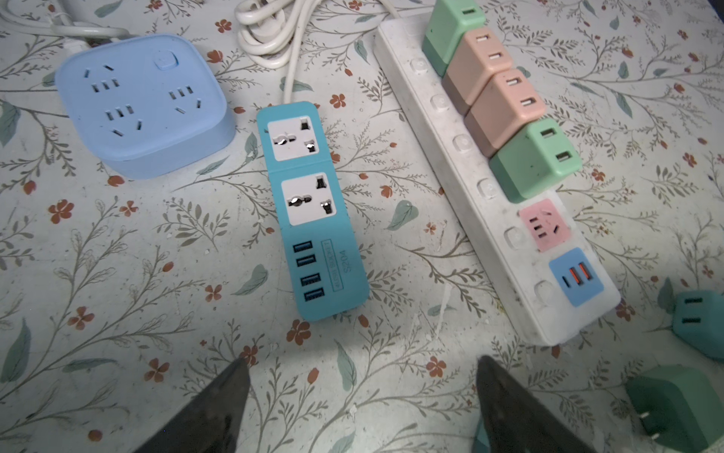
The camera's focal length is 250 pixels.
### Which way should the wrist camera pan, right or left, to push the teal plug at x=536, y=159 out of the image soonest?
left

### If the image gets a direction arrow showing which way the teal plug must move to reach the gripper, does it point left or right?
left

